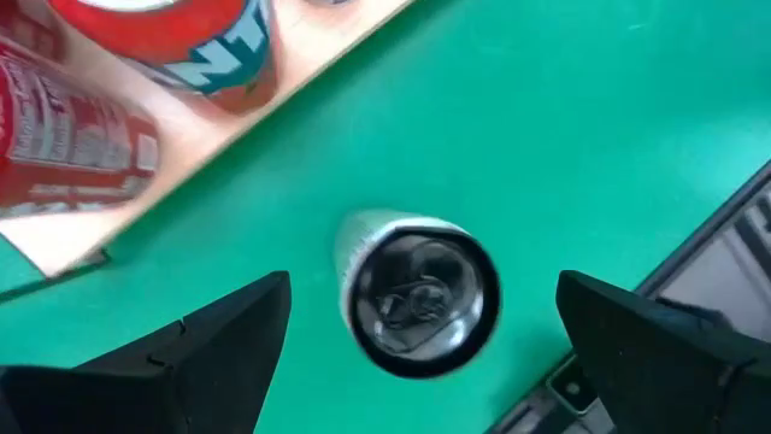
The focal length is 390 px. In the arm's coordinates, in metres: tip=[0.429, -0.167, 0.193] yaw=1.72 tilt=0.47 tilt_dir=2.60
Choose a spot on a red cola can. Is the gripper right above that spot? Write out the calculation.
Red cola can: at (78, 138)
Where the gripper would land: (397, 277)
Error right in the image ≈ -0.110 m
Error up in the image ≈ 0.051 m
Image right, in the arm's axes = (cos(yaw), sin(yaw)) = (cos(1.72), sin(1.72)) = (-0.149, 0.989)
Image up, in the arm's axes = (-sin(yaw), cos(yaw)) = (-0.989, -0.149)
Move = error right × image right + error up × image up = -0.110 × (-0.149, 0.989) + 0.051 × (-0.989, -0.149) = (-0.034, -0.116) m
New position = tip + move = (0.429, -0.167) + (-0.034, -0.116) = (0.395, -0.283) m
Distance to move = √((-0.034)² + (-0.116)²) = 0.121 m
Lined up (within 0.02 m)? 0.121 ≥ 0.02, so no
